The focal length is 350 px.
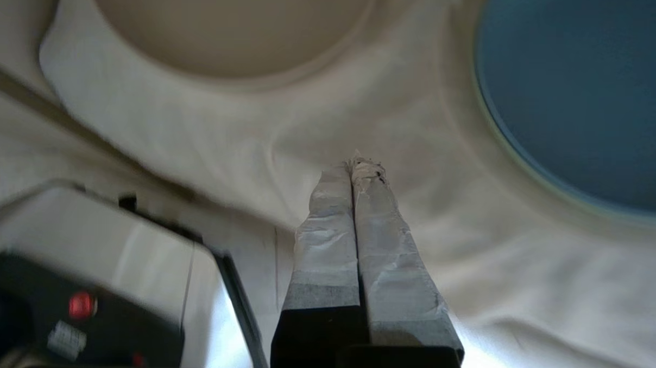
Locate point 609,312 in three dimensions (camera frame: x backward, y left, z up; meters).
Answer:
(-0.248, -0.200, -0.092)

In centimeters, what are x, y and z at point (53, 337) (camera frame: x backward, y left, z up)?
(-41.0, 33.2, -18.6)

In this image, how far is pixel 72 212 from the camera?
471 millimetres

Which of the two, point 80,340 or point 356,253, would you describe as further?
point 80,340

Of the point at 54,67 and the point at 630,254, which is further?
the point at 54,67

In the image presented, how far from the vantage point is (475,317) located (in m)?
0.360

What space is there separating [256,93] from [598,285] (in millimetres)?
262

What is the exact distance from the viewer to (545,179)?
8.11 inches

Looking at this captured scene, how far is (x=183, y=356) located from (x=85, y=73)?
323 millimetres

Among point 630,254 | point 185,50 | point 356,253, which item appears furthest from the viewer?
point 185,50

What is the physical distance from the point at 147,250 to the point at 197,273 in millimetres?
74

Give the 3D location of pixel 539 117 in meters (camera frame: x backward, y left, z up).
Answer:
(-0.227, -0.137, 0.043)

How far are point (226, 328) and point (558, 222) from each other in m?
0.374

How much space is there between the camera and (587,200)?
0.202 meters

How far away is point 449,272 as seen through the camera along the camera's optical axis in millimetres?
282

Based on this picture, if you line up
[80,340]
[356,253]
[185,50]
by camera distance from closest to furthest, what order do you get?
[356,253], [185,50], [80,340]

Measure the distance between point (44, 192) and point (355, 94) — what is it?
49.2 cm

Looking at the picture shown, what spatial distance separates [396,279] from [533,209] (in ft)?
0.575

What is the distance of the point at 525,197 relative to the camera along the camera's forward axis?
0.713 feet

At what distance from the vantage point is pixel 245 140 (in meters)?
0.246

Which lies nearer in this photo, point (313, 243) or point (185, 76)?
point (313, 243)

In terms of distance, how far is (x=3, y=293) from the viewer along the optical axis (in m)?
0.432

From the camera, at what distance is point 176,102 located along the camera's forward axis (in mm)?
244
